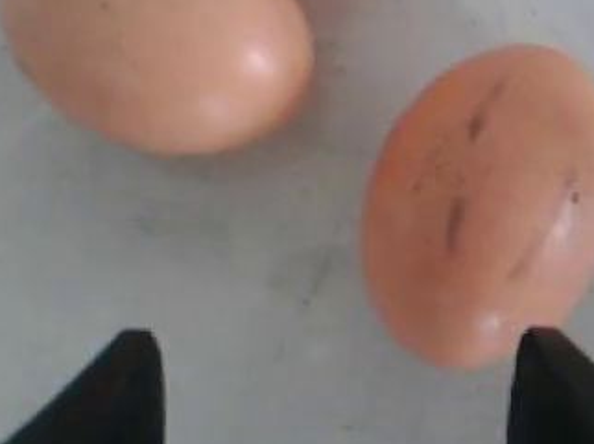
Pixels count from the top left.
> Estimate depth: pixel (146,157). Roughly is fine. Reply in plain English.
The camera is 195 millimeters from pixel (146,157).
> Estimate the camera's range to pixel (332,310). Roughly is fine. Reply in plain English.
Roughly 188 millimeters from the viewpoint.
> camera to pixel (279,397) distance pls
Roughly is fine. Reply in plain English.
Approximately 188 millimeters.
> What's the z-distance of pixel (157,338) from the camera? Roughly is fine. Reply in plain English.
Close to 192 millimeters.
